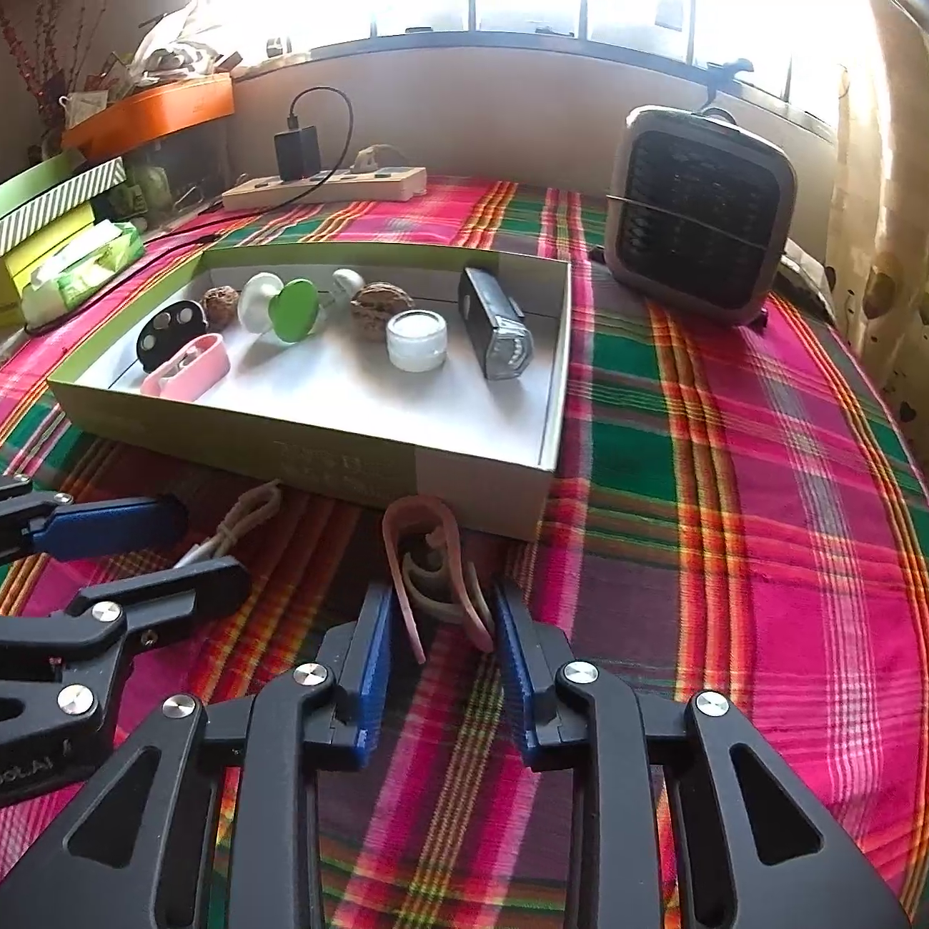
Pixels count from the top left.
Prompt: how wide would u say the white cap seen at 416,334 is
Answer in centimeters. Roughly is fine.
Response: 3 cm

Prompt: From the white cap seen at 416,334, how far is the pink clip seen at 201,362 (centimeters)? Roughly is fine.
Response: 10 cm

